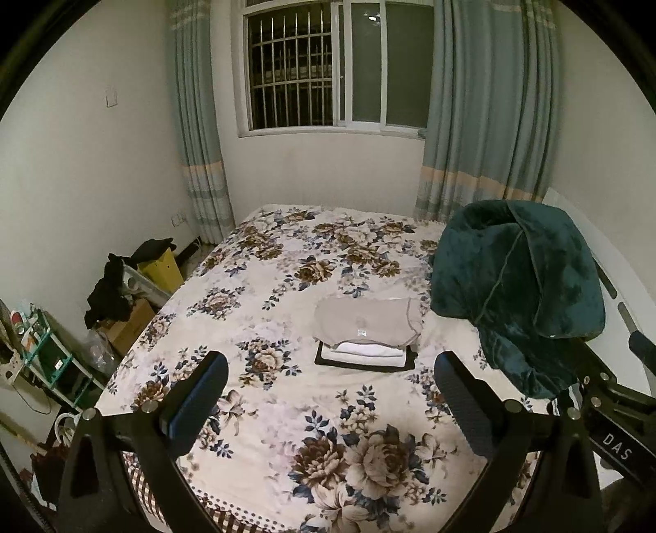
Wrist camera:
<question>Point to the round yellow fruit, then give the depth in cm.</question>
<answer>I can't find the round yellow fruit in this picture.</answer>
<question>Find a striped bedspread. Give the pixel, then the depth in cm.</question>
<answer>This image doesn't seem to have a striped bedspread in it.</answer>
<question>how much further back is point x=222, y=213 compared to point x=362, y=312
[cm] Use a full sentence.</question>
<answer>The difference in camera distance, point x=222, y=213 minus point x=362, y=312, is 133.1 cm.</answer>
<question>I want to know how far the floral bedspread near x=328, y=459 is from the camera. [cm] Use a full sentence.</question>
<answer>The floral bedspread near x=328, y=459 appears at a camera distance of 49.7 cm.</answer>
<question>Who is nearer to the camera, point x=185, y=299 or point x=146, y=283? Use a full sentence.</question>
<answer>In this photo, of point x=185, y=299 and point x=146, y=283, the one closer to the camera is point x=185, y=299.</answer>
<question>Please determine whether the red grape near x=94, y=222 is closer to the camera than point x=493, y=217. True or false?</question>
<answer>I can't spot any red grape.</answer>
